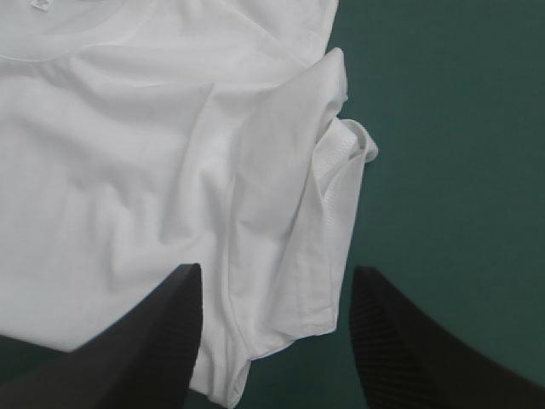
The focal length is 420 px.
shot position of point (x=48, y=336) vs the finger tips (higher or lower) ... lower
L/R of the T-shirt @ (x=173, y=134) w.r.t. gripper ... left
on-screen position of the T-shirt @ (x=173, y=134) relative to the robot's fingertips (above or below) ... above
